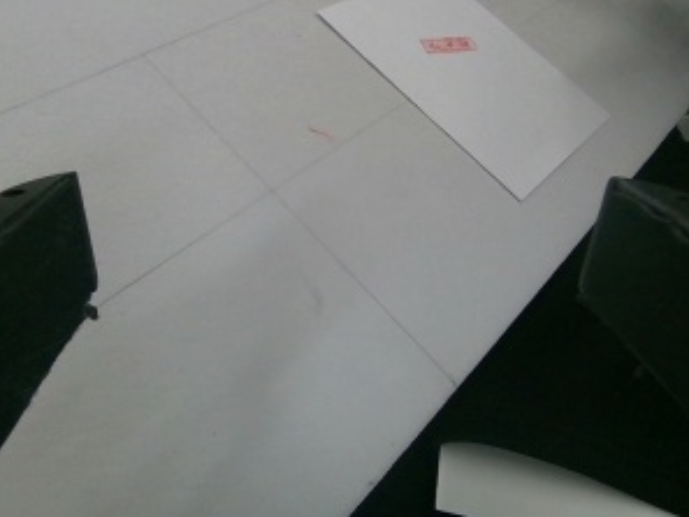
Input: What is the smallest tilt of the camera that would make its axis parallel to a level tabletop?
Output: approximately 58°
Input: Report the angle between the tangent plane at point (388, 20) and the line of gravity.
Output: approximately 90°
